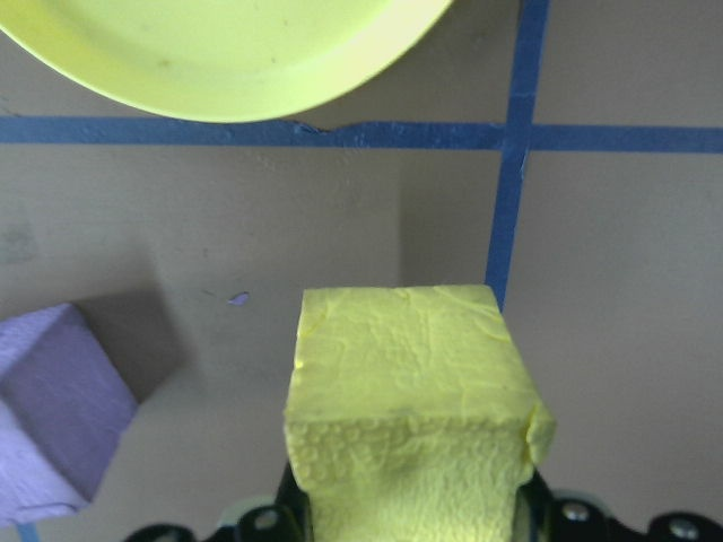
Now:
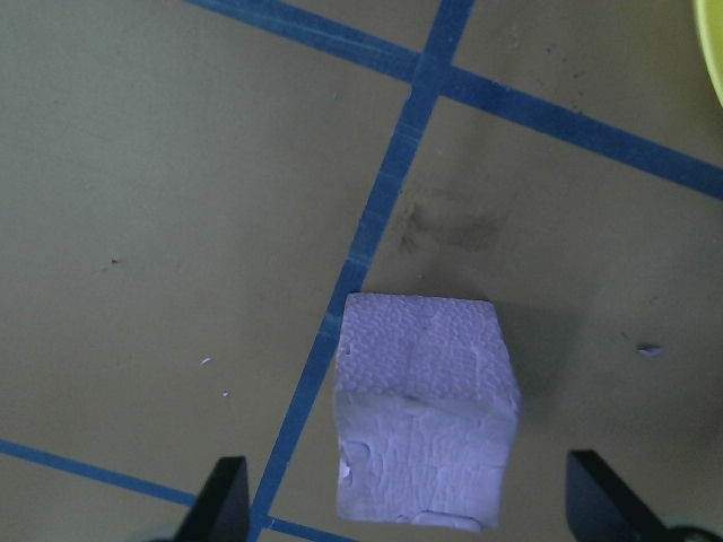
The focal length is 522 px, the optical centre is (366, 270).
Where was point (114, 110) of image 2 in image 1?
out of view
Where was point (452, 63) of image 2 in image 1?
out of view
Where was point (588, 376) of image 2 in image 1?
[206, 339]
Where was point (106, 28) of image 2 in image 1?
out of view
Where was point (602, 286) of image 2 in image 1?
[153, 255]
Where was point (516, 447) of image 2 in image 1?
[198, 425]
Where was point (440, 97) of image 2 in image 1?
out of view
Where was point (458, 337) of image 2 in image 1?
[7, 344]
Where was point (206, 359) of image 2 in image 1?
out of view
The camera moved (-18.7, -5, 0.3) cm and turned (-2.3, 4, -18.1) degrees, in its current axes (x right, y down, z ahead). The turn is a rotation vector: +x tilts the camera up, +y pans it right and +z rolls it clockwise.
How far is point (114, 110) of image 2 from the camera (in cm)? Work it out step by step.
Match in image 1: out of view, so can't triangulate
Depth by eye ~ 18.2 cm
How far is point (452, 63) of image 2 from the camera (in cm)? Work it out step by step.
Match in image 1: out of view, so can't triangulate
Depth by eye ~ 17.0 cm
